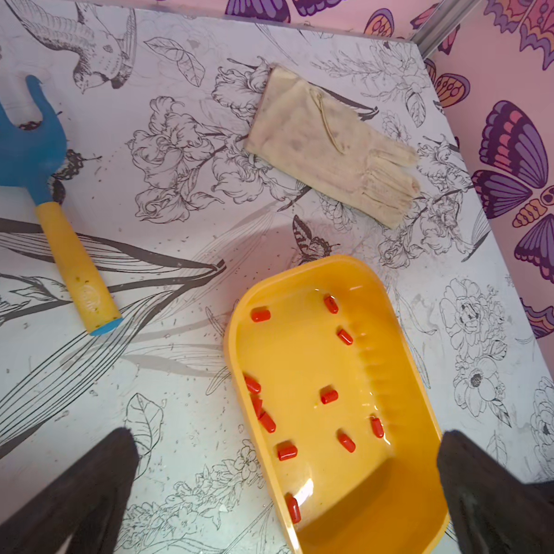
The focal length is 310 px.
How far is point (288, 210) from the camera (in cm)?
35.8
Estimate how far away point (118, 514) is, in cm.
8.5
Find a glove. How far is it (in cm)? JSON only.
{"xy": [311, 137], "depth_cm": 39.4}
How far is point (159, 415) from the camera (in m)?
0.256
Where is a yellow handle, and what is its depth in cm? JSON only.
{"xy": [83, 281], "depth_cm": 23.3}
